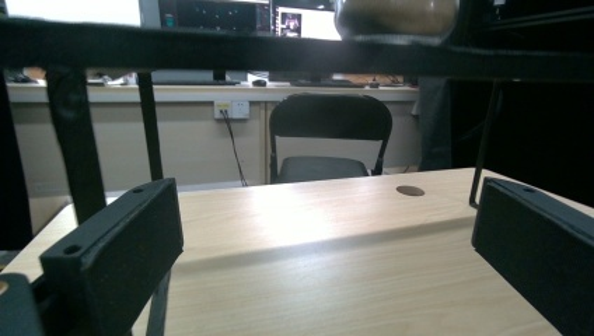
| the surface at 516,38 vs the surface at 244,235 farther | surface at 516,38 |
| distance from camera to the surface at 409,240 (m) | 0.40 |
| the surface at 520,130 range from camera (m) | 1.41 |
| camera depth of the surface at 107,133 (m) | 1.38 |
